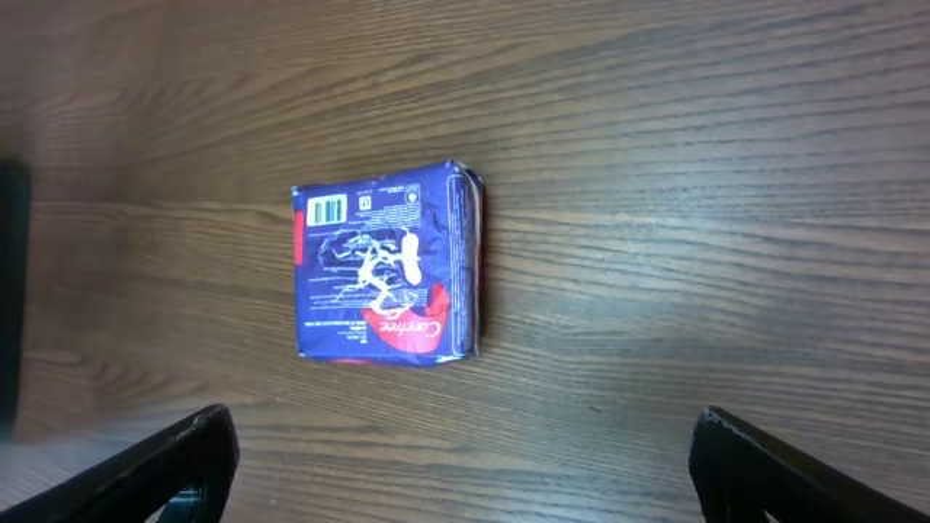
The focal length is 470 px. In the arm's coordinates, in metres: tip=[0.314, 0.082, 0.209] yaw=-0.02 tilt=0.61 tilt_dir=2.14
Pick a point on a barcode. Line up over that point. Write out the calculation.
Barcode: pixel (327, 209)
Going straight down, the gripper lands at: (587, 336)
Gap right in the picture ≈ -0.161 m
Gap up in the picture ≈ 0.083 m
Picture right, in the arm's axes = (cos(yaw), sin(yaw)) = (cos(-0.02), sin(-0.02)) = (1.000, -0.020)
Picture up, in the arm's axes = (-sin(yaw), cos(yaw)) = (0.020, 1.000)
Move = gap right × picture right + gap up × picture up = -0.161 × (1.000, -0.020) + 0.083 × (0.020, 1.000) = (-0.159, 0.086) m
Target = tip + move = (0.314, 0.082) + (-0.159, 0.086) = (0.155, 0.168) m
Distance to move = √((-0.159)² + 0.086²) = 0.181 m
Lined up before moving (within 0.02 m)? 0.181 ≥ 0.02, so no
